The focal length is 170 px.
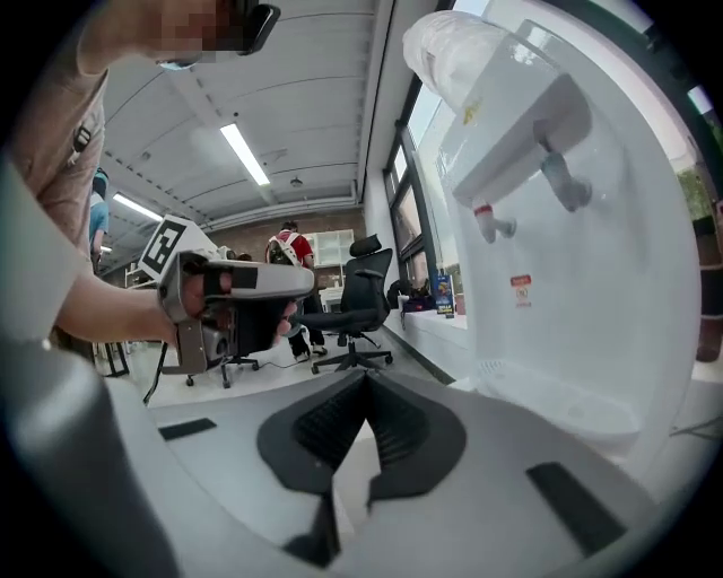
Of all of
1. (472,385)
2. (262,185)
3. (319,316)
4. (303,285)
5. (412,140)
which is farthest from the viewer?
(262,185)

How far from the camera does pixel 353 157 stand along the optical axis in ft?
7.98

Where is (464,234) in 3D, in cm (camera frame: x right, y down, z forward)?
(16.6, -8.8, 25.6)

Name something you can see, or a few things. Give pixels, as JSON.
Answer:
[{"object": "dispenser", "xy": [586, 261]}]

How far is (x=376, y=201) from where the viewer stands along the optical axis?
2464 millimetres

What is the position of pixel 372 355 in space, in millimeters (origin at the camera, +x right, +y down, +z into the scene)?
(54, 546, 1312)

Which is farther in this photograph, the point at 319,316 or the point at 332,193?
the point at 332,193

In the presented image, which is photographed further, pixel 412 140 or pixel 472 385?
pixel 412 140

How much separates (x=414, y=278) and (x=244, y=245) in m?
3.56

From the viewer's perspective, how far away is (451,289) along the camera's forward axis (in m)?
1.13

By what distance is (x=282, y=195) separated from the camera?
3.15 m

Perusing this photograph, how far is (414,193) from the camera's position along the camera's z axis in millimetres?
1527

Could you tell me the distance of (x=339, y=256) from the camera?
3.20 meters

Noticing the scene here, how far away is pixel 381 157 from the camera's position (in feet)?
7.20

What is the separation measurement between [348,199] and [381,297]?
271.5 cm

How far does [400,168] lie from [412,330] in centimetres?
212.0

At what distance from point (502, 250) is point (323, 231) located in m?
3.49

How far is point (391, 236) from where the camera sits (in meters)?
2.43
